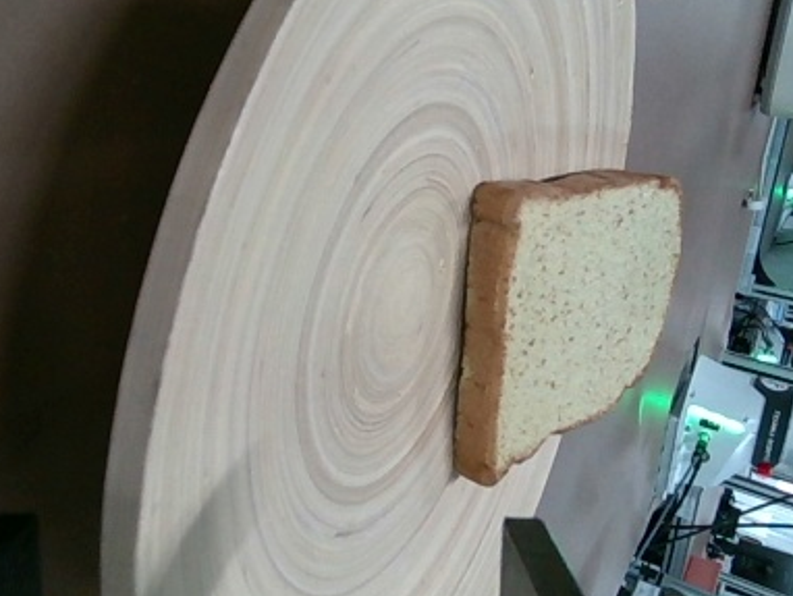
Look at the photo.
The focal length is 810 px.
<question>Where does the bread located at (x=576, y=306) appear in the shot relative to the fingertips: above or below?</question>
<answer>above</answer>
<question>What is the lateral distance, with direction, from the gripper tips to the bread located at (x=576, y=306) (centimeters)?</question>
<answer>right 11.1 centimeters</answer>
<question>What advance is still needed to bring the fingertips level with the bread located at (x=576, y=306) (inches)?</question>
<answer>6.3 inches</answer>
